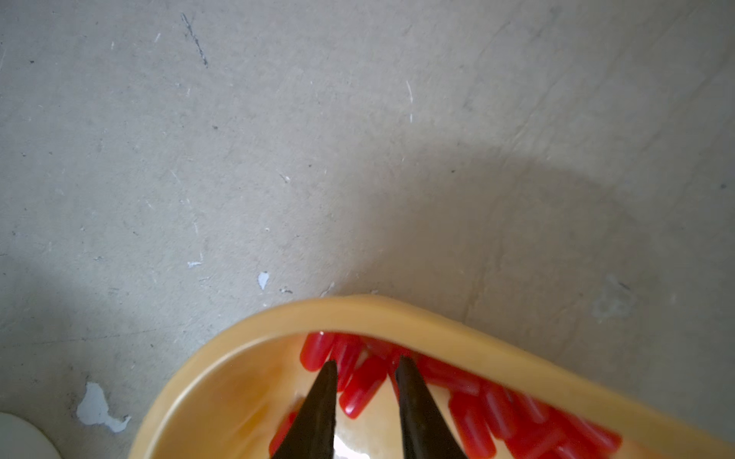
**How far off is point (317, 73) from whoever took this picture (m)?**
about 0.124 m

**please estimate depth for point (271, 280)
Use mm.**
about 124 mm

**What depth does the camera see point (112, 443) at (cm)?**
about 13.1 cm

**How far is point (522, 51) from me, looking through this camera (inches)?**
about 4.5 in

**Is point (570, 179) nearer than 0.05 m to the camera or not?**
no

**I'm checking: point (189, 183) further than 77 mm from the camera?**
yes

